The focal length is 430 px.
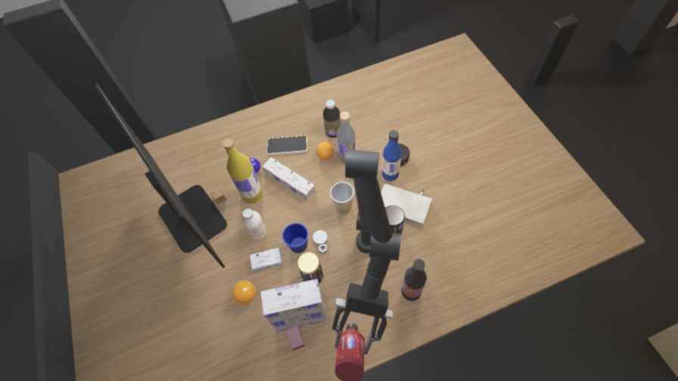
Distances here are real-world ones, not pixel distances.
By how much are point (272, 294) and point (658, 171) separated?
7.837ft

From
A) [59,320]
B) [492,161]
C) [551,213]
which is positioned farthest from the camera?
[492,161]

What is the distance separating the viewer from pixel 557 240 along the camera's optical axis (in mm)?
1341

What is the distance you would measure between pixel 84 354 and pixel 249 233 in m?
0.586

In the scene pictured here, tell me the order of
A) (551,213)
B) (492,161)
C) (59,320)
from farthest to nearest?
(492,161) > (551,213) > (59,320)

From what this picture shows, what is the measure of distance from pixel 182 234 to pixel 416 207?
0.781m

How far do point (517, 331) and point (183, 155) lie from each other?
5.541 ft

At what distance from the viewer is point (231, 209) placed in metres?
1.466

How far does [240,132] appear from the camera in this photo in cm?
163.3

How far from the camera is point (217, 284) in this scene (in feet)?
4.371

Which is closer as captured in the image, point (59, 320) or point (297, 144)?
point (59, 320)

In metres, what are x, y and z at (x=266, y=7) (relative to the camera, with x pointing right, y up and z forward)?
(-0.357, 0.903, 2.102)

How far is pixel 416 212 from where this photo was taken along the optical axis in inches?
54.72

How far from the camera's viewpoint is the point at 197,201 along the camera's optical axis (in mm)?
1478

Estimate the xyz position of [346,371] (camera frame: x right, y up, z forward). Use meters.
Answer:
(0.016, -0.404, 0.949)

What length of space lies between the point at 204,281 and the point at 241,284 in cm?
15.5

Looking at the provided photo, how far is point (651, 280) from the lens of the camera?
209.4 cm

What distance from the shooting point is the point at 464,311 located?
49.15 inches

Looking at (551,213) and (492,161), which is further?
(492,161)

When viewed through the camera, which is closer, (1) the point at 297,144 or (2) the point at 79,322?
(2) the point at 79,322

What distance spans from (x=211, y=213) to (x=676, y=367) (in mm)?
2070

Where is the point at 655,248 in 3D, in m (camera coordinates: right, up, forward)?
(1.619, -0.296, 2.175)

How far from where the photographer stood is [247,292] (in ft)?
4.107
